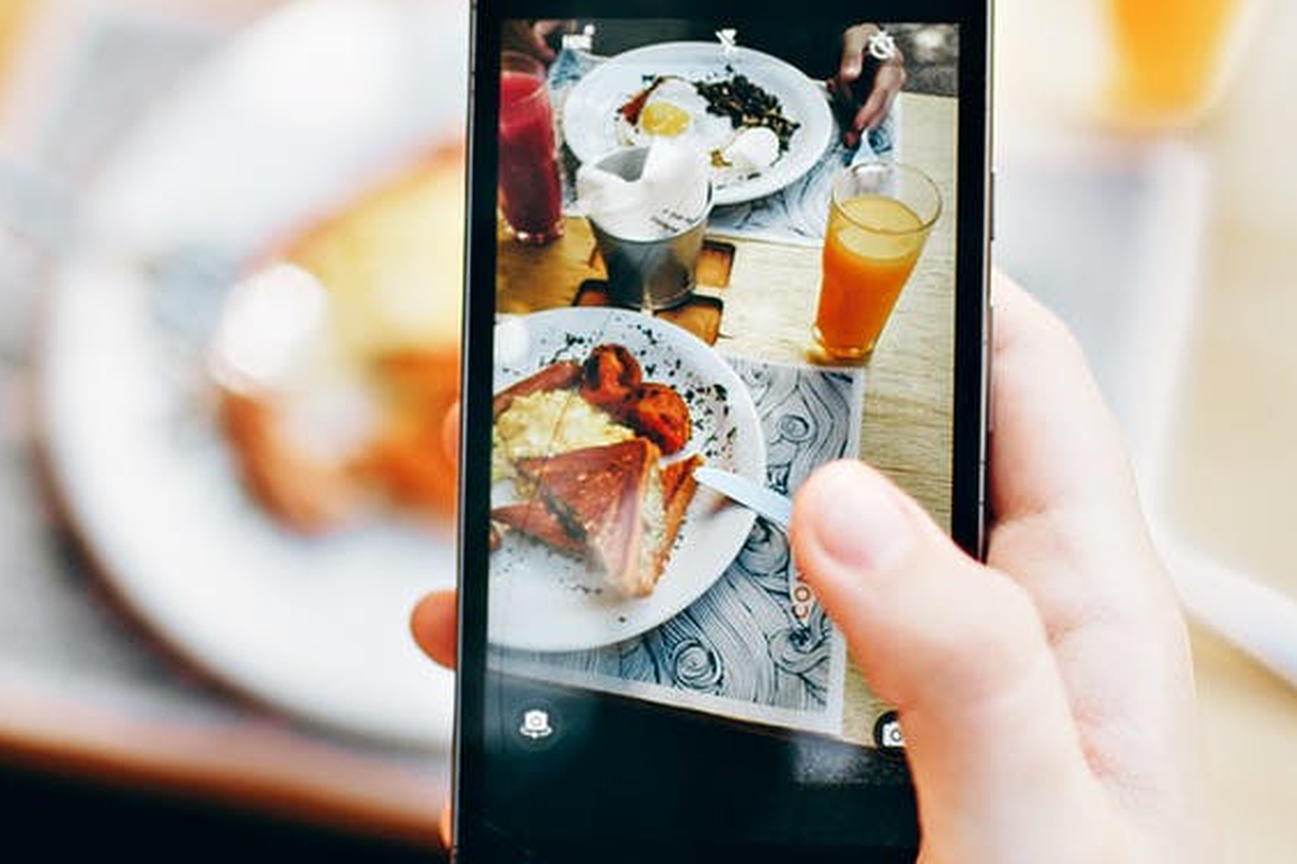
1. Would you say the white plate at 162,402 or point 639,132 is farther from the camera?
The white plate at 162,402.
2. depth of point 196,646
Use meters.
Around 0.764 m.
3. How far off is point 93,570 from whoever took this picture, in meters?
Around 0.784 m.
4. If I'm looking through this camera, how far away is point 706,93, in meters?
Around 0.608 m.
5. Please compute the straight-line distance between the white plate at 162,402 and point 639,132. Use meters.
Around 0.266 m.
